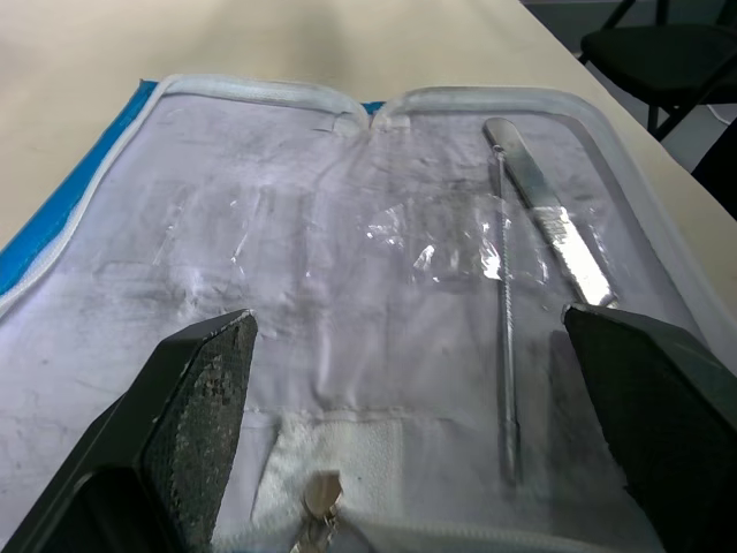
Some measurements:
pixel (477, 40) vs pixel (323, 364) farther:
Pixel (477, 40)
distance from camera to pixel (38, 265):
11.5 centimetres
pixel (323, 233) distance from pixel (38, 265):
7.3 centimetres
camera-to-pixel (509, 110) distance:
17.4 centimetres
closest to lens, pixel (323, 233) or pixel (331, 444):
Pixel (331, 444)
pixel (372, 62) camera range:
23.4 centimetres
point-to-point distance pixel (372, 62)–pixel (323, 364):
18.4 centimetres
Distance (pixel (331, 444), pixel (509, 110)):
14.1 centimetres
